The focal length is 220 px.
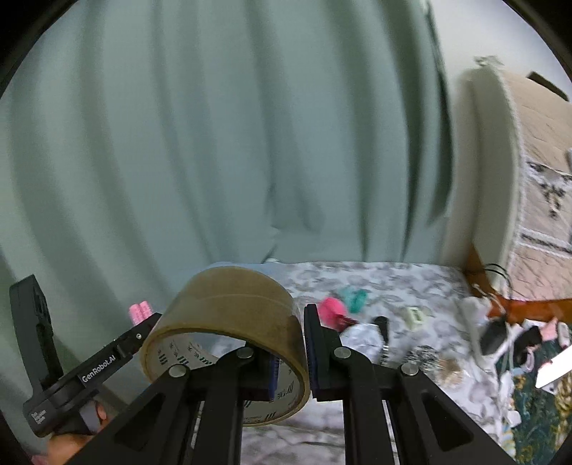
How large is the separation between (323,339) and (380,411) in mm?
42

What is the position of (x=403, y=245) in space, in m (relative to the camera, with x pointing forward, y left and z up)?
(0.550, -0.313, 0.017)

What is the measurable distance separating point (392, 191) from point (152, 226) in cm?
54.3

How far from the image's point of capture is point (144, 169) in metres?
0.36

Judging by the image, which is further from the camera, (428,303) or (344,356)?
(428,303)

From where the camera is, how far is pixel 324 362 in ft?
0.24

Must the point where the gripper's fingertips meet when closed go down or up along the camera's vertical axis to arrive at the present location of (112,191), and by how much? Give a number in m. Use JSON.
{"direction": "up", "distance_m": 0.155}

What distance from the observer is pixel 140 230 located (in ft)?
1.26

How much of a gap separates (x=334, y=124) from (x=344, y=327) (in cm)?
44.1

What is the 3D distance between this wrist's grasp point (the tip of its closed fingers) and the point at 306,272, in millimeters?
537

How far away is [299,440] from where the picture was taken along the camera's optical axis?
0.23 metres

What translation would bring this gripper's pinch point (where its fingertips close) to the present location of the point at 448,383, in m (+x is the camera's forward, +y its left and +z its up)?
(0.140, -0.290, -0.206)

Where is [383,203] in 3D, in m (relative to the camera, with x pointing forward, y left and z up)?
(0.484, -0.224, 0.116)

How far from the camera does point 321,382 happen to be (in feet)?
0.22

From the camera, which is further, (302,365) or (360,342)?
(360,342)

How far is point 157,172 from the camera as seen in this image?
380 mm

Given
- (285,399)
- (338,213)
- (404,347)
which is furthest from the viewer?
(338,213)

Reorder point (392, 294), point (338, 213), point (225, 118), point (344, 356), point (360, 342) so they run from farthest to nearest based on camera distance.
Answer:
1. point (338, 213)
2. point (392, 294)
3. point (225, 118)
4. point (360, 342)
5. point (344, 356)

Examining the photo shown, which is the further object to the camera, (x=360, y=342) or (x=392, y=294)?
(x=392, y=294)

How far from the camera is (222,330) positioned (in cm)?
7.4

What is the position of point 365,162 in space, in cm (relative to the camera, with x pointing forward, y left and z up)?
(46.7, -17.7, 21.2)

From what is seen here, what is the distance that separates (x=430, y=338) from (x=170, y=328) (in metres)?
0.48

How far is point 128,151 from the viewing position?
318 millimetres

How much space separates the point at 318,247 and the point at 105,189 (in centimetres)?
57.3

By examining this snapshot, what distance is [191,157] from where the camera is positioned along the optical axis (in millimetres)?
488

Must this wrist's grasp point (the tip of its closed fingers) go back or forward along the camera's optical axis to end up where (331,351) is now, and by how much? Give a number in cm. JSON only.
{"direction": "back", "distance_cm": 5.1}

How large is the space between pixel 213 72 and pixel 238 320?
22.12 inches
